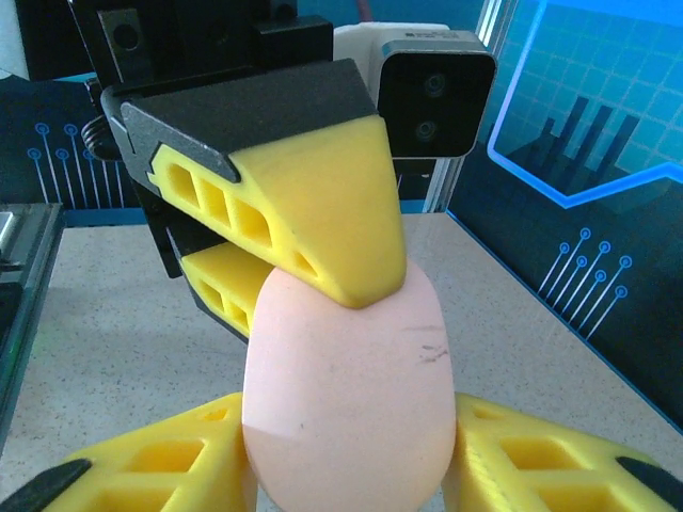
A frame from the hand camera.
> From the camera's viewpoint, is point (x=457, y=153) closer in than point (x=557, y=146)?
Yes
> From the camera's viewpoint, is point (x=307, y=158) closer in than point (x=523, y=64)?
Yes
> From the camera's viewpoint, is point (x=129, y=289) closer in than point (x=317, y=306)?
No
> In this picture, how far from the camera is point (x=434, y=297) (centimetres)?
9.1 cm
